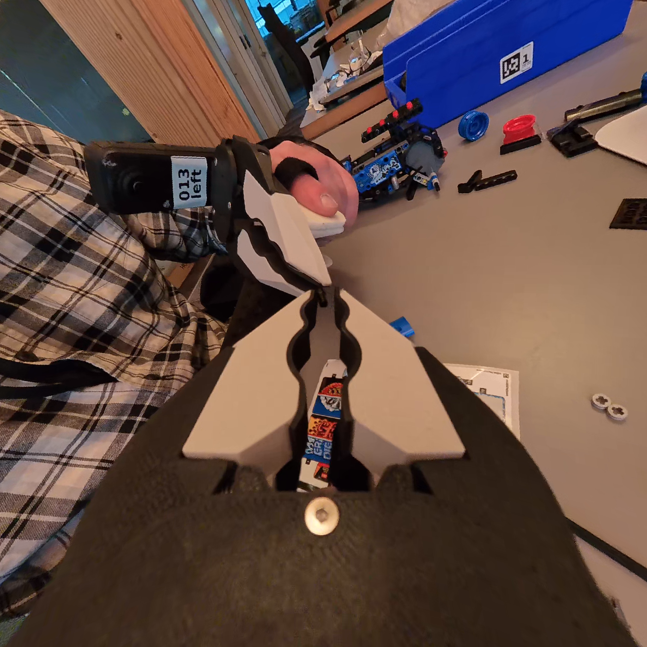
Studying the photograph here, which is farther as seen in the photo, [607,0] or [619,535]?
[607,0]

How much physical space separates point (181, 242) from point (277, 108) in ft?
18.067

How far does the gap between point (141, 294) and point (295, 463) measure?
0.249 m

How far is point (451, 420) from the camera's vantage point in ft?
0.233

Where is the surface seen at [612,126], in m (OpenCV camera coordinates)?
(0.280, -0.191, 0.269)

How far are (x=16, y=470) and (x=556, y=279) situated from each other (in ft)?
1.311

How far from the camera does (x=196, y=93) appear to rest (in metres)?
0.597

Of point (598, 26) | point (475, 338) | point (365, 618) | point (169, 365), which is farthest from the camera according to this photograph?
point (598, 26)

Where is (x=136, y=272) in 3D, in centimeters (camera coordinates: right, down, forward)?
(-20.5, -5.7, 31.4)

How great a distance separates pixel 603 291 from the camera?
188 mm

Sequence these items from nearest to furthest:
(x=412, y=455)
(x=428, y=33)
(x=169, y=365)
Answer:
1. (x=412, y=455)
2. (x=169, y=365)
3. (x=428, y=33)

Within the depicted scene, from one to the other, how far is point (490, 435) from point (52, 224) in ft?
1.199

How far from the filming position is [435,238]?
29.4cm

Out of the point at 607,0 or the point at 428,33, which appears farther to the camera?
the point at 428,33

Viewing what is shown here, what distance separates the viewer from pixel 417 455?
2.50 inches

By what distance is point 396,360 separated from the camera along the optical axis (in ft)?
0.293

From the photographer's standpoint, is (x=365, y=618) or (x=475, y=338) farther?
(x=475, y=338)

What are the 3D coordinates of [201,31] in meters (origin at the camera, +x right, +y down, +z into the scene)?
(-1.414, -3.413, 3.272)

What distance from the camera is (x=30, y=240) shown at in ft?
0.806

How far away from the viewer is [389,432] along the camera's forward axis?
0.223 feet

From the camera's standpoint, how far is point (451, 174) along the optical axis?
1.156ft

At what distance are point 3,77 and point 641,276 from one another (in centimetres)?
270.7

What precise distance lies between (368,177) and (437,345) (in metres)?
0.235
